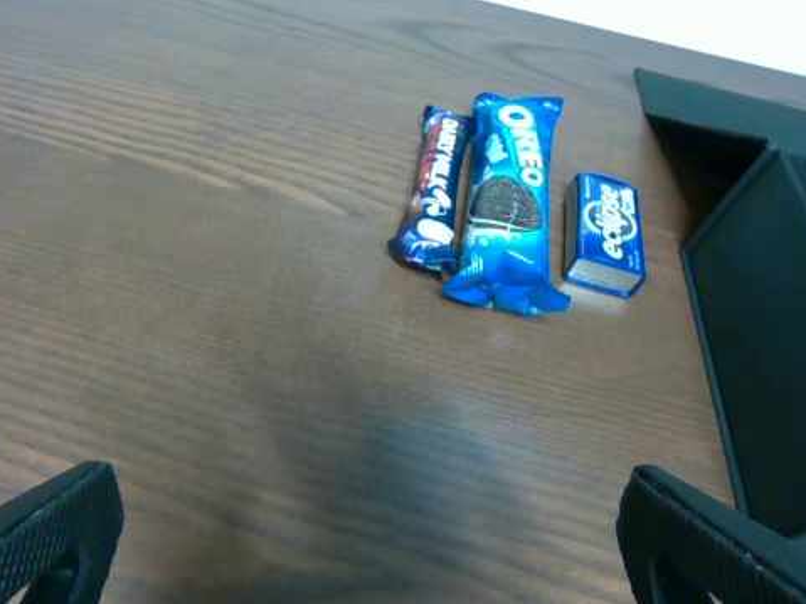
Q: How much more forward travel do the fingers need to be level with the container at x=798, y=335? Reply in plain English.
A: 0.129 m forward.
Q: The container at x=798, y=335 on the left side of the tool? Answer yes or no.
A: No
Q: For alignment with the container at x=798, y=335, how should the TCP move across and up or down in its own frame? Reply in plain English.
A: Shift 0.183 m right and 0.041 m down.
